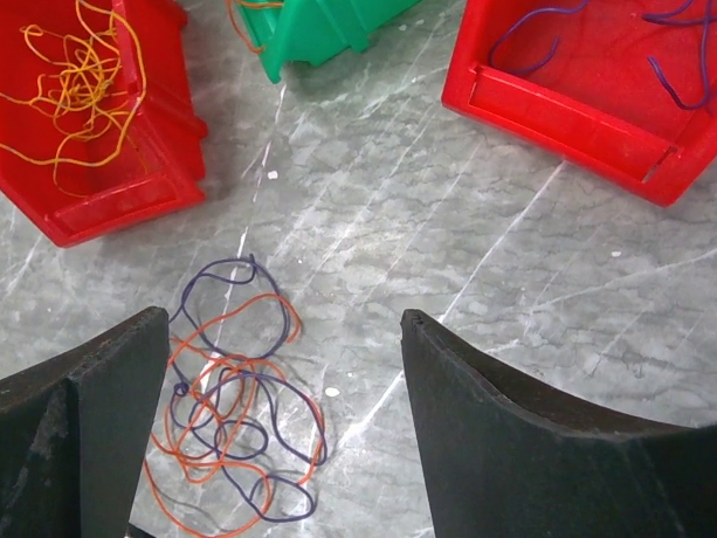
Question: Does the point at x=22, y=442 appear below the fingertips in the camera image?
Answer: yes

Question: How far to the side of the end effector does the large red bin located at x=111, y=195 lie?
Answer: 11.6 centimeters left

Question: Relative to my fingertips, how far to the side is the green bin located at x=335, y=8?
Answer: 2.3 centimeters right

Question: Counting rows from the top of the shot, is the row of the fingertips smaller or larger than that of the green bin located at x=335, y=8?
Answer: larger

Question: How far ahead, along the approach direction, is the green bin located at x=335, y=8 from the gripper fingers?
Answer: 19.1 centimeters

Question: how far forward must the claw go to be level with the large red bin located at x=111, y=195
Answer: 15.5 centimeters

